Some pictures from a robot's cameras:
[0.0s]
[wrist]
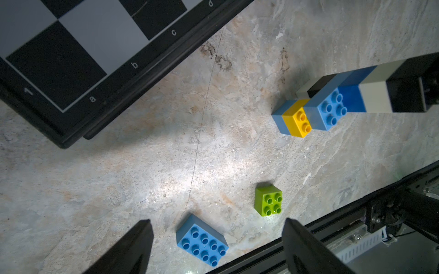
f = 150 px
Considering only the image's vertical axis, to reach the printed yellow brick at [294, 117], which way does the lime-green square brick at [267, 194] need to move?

Up.

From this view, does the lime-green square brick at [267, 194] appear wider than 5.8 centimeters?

No.

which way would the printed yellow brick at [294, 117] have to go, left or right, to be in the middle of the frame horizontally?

Left.

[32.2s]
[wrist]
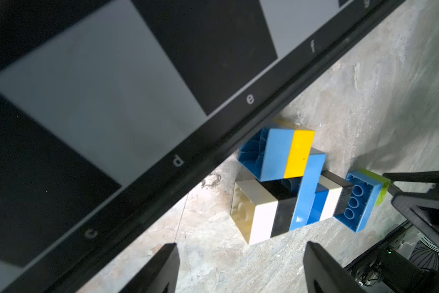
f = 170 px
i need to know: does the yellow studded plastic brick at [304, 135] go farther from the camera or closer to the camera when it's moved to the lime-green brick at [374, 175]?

Farther.

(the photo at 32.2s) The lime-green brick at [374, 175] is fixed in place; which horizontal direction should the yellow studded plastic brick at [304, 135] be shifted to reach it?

Right.

